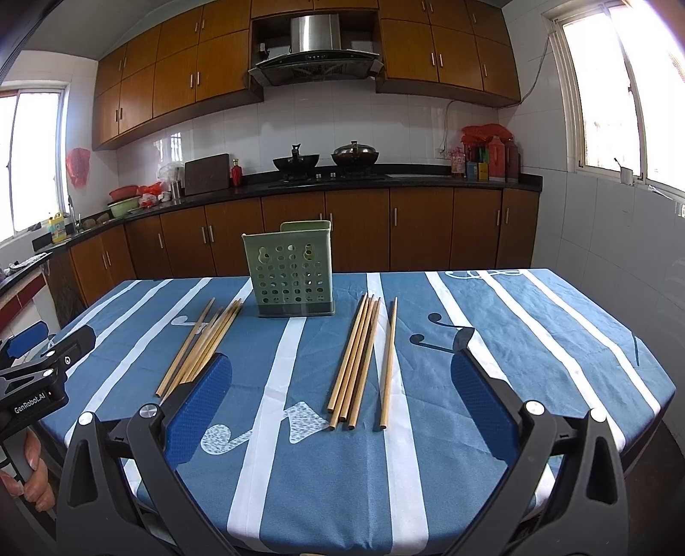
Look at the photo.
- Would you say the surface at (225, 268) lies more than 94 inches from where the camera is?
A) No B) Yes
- A)
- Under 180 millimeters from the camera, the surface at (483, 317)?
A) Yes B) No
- B)
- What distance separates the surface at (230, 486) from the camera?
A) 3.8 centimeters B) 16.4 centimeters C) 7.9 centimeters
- B)
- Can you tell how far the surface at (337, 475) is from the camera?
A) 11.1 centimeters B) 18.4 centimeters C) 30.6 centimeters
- B)
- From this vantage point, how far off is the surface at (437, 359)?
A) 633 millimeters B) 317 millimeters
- B)
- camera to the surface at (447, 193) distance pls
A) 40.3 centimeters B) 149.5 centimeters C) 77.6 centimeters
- B)
